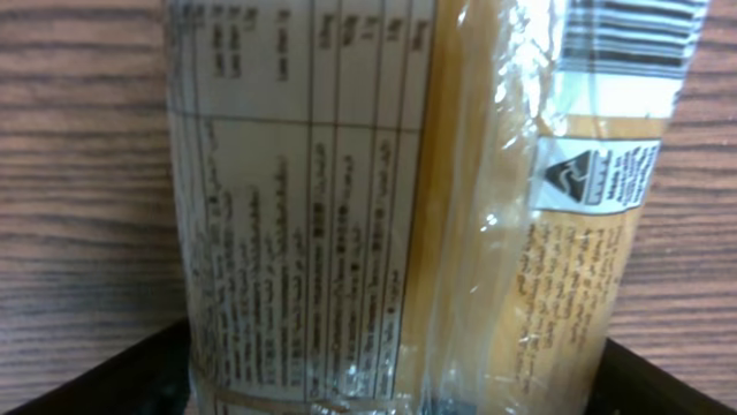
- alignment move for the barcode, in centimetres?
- right by 3.6 cm / up by 7.1 cm
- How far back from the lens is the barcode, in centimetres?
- 5.0 cm
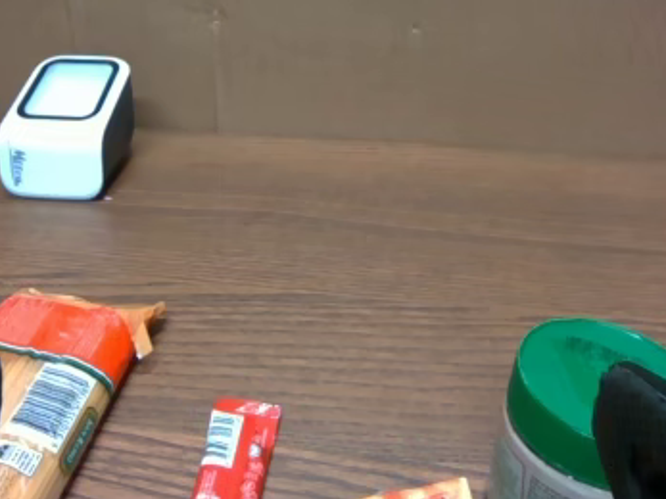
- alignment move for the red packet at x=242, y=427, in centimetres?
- left by 2.8 cm / down by 17.0 cm
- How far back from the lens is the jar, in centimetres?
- 22.4 cm
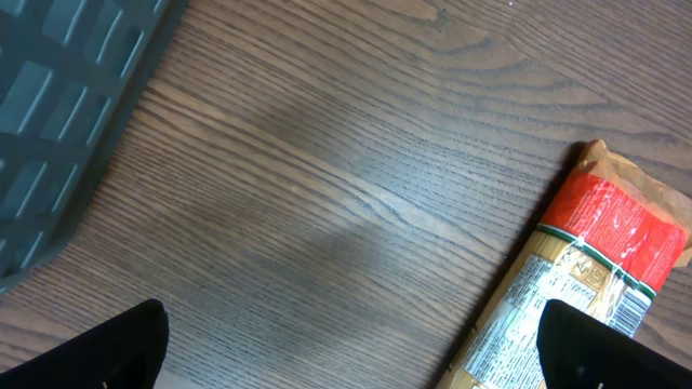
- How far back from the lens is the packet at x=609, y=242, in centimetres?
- 20.4 cm
